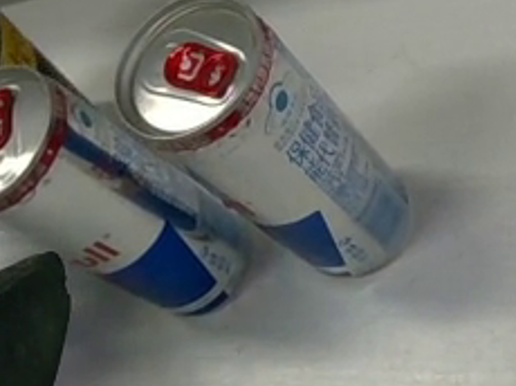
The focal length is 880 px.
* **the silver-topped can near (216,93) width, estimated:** 4.7 cm
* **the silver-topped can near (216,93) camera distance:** 25.8 cm
